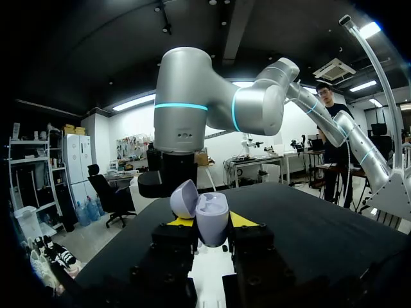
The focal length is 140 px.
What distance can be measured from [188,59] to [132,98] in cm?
334.6

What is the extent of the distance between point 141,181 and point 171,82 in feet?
0.58

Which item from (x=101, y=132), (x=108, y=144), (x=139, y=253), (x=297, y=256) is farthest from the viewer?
(x=108, y=144)

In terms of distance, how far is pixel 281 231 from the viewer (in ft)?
0.89

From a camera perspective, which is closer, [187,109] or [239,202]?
[187,109]

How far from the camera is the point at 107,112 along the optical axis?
2849 mm

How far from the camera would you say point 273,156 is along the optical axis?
89.99 inches

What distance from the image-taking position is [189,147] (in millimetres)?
214

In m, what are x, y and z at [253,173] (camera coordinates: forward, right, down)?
(3.146, 0.931, 0.285)

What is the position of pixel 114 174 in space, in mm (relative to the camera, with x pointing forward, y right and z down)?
(2515, -2355, 293)

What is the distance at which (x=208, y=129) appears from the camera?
120.50 inches

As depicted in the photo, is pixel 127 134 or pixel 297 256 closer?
pixel 297 256

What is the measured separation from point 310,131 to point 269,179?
1966mm

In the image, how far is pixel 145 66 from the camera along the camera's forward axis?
2.28 meters

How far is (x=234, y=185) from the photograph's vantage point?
8.359 feet

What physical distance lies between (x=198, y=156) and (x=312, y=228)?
2356 millimetres

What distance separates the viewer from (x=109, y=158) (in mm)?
2931

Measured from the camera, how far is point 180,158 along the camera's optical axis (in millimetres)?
228

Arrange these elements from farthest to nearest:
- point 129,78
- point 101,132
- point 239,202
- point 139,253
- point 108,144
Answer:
point 108,144 > point 101,132 > point 129,78 > point 239,202 > point 139,253

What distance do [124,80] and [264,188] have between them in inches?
150.65

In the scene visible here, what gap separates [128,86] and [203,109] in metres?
3.67

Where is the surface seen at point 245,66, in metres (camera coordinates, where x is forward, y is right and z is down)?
(2.671, 0.733, -2.317)
